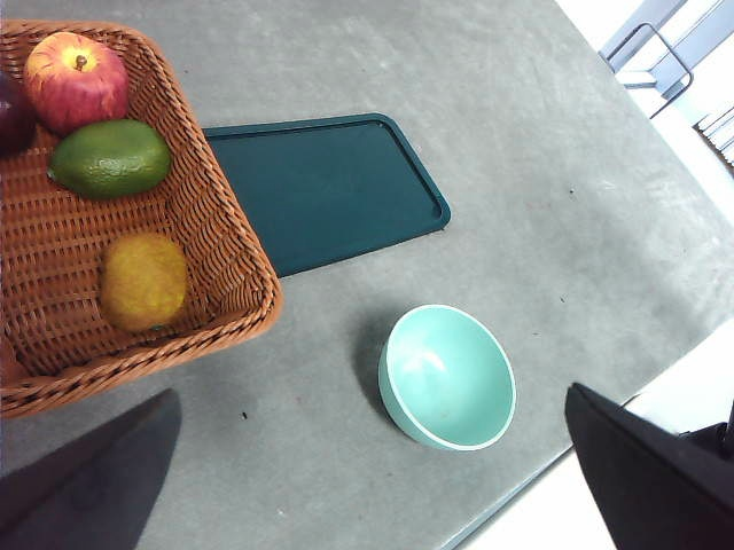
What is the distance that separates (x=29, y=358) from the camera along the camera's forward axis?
0.330 meters

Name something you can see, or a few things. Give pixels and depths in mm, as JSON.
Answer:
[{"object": "red apple", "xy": [76, 79], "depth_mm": 369}, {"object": "wicker basket", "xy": [224, 246], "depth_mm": 391}, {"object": "green fruit", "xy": [110, 157], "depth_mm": 371}, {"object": "yellowish fruit", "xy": [143, 281], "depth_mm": 339}]

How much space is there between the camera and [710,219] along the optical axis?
2.863 feet

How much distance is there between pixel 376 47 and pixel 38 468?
696 millimetres

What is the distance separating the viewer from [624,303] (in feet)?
2.148

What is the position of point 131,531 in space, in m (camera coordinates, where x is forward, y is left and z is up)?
(0.102, 0.048, -0.050)

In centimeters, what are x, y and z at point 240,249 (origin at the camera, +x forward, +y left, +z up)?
(38.4, 10.0, 1.9)

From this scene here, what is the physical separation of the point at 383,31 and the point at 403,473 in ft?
1.907

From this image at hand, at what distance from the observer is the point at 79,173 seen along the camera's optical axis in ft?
1.204

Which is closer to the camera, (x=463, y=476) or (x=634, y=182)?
(x=463, y=476)

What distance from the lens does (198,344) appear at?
0.329 meters

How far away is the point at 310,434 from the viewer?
0.396 metres

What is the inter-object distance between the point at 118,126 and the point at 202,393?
0.204 metres

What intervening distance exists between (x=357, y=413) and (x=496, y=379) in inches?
4.89

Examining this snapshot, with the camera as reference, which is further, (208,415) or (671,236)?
(671,236)

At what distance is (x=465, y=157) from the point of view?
659mm

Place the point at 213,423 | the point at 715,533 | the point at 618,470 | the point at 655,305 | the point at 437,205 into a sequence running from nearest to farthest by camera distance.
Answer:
the point at 715,533, the point at 618,470, the point at 213,423, the point at 437,205, the point at 655,305

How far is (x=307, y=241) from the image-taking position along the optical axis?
482 millimetres
